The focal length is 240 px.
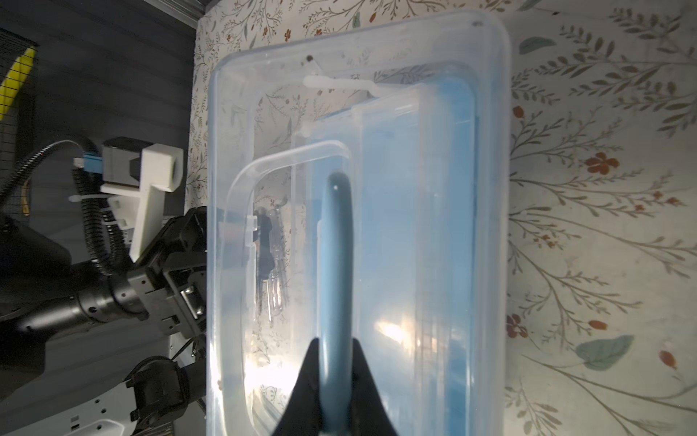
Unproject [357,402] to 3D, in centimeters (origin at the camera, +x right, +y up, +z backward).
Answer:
(0.6, -4.6, -6.4)

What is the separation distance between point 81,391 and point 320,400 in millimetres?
863

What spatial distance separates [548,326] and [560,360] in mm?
22

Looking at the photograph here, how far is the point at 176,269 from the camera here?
18.6 cm

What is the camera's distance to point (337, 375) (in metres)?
0.06

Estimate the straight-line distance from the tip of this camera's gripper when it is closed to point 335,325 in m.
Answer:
0.04

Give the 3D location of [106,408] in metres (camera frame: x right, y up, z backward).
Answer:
(-0.348, -0.279, -0.370)

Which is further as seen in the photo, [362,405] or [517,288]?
[517,288]

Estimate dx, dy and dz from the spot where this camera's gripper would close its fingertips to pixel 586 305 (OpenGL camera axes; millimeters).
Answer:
(175, -10, -76)

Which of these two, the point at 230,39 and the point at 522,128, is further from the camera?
the point at 230,39

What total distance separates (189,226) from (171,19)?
2.231ft

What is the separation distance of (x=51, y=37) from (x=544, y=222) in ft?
2.81

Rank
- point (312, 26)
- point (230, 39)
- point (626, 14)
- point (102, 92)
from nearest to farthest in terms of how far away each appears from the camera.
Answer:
point (626, 14) < point (312, 26) < point (230, 39) < point (102, 92)

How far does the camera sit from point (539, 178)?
0.19 m

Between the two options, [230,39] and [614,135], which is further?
[230,39]

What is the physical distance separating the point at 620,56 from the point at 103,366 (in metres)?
0.99

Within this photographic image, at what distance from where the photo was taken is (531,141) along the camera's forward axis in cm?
19.1

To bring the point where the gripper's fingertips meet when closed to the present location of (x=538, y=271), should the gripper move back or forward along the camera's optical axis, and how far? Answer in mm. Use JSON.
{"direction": "forward", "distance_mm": 93}

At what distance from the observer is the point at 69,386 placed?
562 mm

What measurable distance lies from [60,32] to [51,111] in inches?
5.97

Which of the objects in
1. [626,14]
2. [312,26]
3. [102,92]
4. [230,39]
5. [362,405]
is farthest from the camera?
[102,92]

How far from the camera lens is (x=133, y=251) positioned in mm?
203

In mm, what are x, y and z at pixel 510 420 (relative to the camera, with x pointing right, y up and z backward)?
(140, -156, -196)

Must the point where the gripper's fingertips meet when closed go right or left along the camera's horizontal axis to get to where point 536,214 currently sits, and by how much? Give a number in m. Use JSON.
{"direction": "right", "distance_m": 0.156}

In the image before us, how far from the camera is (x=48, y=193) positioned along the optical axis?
503 millimetres

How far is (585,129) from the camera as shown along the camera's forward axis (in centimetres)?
17.2

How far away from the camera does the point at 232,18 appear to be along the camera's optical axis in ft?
1.67
